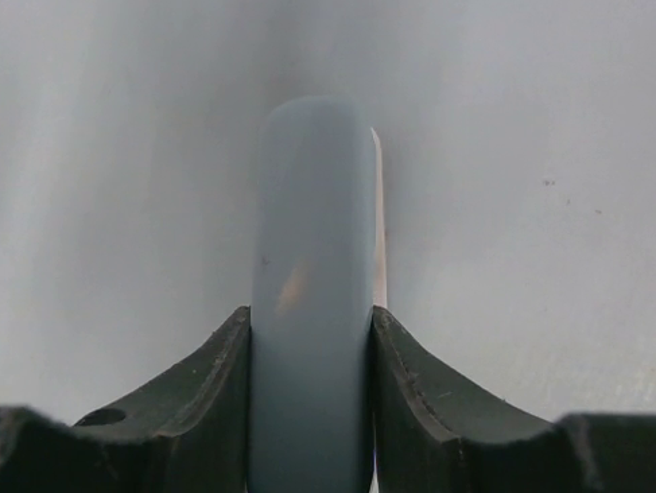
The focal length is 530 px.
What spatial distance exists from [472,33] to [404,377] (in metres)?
0.113

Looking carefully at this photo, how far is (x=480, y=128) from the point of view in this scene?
16.0cm

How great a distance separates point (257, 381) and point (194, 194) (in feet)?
0.277

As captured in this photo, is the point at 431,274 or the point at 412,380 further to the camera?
the point at 431,274

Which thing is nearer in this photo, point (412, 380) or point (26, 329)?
point (412, 380)

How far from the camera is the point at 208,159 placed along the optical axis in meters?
0.184

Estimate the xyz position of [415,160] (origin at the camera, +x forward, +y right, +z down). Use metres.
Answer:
(0.166, 0.027, -0.027)

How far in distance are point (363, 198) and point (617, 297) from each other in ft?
0.263

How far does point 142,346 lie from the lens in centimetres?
19.5

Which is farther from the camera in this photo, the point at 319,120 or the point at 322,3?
the point at 322,3

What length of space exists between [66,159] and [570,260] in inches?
7.06

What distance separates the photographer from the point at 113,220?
195 mm

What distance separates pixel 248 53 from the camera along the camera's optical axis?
0.178m

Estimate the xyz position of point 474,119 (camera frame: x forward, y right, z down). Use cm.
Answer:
(16.1, 4.4, -3.9)

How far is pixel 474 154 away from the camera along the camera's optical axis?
0.161 meters

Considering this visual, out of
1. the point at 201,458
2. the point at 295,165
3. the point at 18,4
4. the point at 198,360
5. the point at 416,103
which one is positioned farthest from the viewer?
the point at 18,4

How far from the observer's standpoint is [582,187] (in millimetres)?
154

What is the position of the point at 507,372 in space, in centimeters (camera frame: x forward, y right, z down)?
(16.3, 5.5, 3.8)

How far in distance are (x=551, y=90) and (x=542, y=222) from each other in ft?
0.125

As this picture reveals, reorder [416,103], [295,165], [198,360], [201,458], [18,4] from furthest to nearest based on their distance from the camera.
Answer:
[18,4] > [416,103] > [295,165] > [198,360] > [201,458]

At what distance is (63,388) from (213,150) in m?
0.114

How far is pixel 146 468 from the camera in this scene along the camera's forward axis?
52mm

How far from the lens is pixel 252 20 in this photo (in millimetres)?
176
